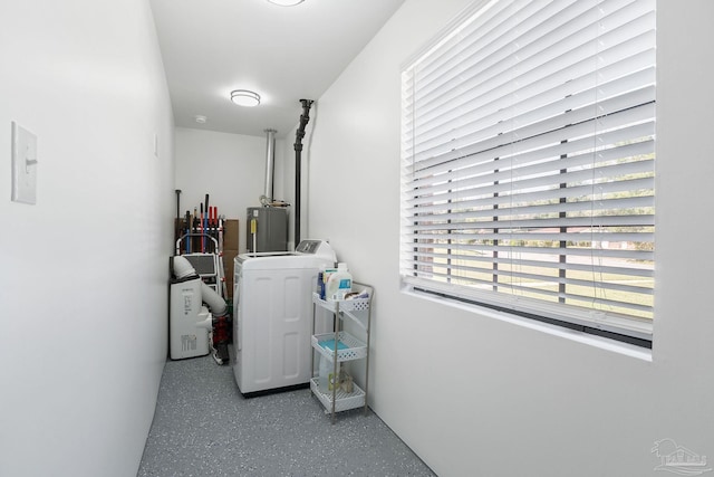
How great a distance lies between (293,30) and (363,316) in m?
2.03

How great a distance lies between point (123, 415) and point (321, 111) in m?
2.87

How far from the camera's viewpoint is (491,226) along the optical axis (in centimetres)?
150

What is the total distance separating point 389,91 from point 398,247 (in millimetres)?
1004

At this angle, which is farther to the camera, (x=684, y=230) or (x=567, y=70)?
(x=567, y=70)

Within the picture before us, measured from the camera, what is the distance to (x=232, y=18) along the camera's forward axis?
2270mm

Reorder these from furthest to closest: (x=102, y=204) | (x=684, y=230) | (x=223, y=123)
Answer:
(x=223, y=123)
(x=102, y=204)
(x=684, y=230)

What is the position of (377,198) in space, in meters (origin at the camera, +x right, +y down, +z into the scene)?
(0.14, -0.27, 2.39)

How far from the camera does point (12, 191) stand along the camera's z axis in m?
0.61

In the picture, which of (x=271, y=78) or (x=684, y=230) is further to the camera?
(x=271, y=78)

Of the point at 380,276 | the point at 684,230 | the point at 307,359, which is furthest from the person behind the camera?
the point at 307,359

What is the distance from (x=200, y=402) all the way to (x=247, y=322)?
65cm

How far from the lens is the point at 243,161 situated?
193 inches

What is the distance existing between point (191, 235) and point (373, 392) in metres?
3.08

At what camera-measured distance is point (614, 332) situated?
1.11 meters

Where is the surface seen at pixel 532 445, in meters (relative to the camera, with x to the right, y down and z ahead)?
(0.64, 0.75, 1.29)

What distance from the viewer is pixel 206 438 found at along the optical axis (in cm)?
212

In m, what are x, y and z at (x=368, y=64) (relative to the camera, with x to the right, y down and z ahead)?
(0.08, -1.25, 2.54)

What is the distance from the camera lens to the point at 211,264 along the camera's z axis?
4.25 m

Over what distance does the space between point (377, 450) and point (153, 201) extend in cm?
211

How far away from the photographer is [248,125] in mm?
4469

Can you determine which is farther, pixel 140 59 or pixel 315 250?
pixel 315 250

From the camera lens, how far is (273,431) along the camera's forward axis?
2207 millimetres
